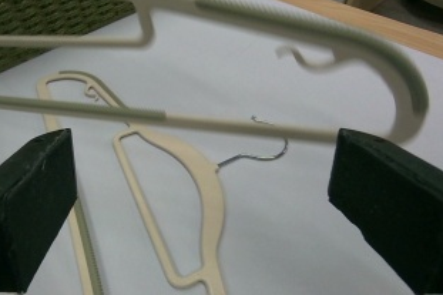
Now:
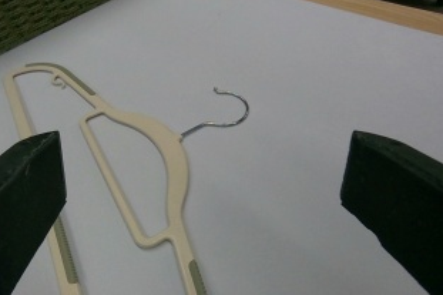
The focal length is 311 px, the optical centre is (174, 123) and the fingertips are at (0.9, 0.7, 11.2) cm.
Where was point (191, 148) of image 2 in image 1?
[228, 181]
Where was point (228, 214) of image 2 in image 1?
[265, 259]
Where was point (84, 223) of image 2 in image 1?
[116, 252]
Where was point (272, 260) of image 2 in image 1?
out of view
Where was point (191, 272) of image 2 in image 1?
out of view
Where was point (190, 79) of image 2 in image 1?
[226, 103]
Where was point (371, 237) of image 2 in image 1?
out of view
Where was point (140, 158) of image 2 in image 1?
[174, 187]
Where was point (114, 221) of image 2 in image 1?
[146, 254]
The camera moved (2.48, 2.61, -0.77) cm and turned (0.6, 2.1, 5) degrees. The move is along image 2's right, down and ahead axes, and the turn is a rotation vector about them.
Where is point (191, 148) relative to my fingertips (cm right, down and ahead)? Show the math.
In image 1: (228, 181)
Lens distortion: small
With the camera's turn undone = (228, 181) rotated by (-0.6, -2.1, -5) degrees = (221, 180)
Shift in y = 180 − 148 = 32 px
Pixels from centre = 180 − 123 = 57 px
Depth = (focal length × move down − pixels from centre × move ahead) ÷ shift = (311 × 2.61 − 57 × (-0.77)) ÷ 32 = (811.71 − (-43.89)) ÷ 32 = 855.6 ÷ 32 = 26.7 cm
Right of the camera = (x − centre x) × depth ÷ focal length = (191 − 174) × 26.7 ÷ 311 = 1.5 cm
Down from the camera = (y − centre y) × depth ÷ focal length = (148 − 123) × 26.7 ÷ 311 = 2.1 cm
From the fingertips = (right, down, depth) − fingertips = (1.5, 2.1, 26.7) − (0.9, 0.7, 11.2) = (0.6, 1.4, 15.5) cm
Between the fingers? no
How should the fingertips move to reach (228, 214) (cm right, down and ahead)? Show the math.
In image 1: (265, 259)
Lens distortion: small
With the camera's turn undone = (265, 259) rotated by (-0.6, -2.1, -5) degrees = (265, 253)
Shift in y = 253 − 214 = 39 px
Pixels from centre = 253 − 123 = 130 px
Depth = (focal length × move down − pixels from centre × move ahead) ÷ shift = (311 × 2.61 − 130 × (-0.77)) ÷ 39 = (811.71 − (-100.1)) ÷ 39 = 911.81 ÷ 39 = 23.4 cm
Right of the camera = (x − centre x) × depth ÷ focal length = (228 − 174) × 23.4 ÷ 311 = 4.1 cm
Down from the camera = (y − centre y) × depth ÷ focal length = (214 − 123) × 23.4 ÷ 311 = 6.8 cm
From the fingertips = (right, down, depth) − fingertips = (4.1, 6.8, 23.4) − (0.9, 0.7, 11.2) = (3.2, 6.1, 12.2) cm
Between the fingers? no
